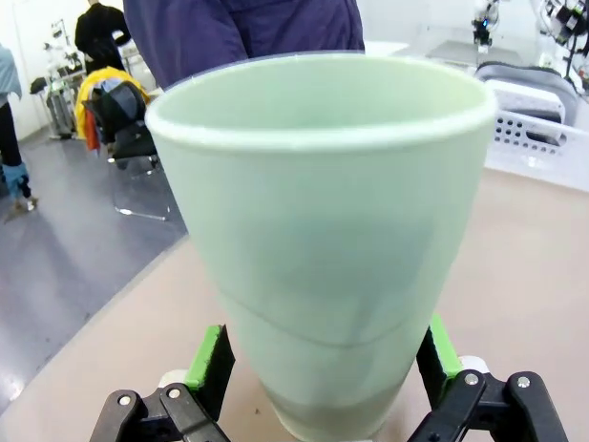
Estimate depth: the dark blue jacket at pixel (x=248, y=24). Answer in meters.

0.429 m.

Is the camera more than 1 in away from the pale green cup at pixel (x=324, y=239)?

Yes.

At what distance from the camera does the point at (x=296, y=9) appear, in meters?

0.438 m.

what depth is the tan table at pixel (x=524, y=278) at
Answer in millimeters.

225 mm.

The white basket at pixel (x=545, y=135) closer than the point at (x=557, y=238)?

No.

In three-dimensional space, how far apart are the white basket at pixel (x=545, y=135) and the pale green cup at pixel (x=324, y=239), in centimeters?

37.5 cm.

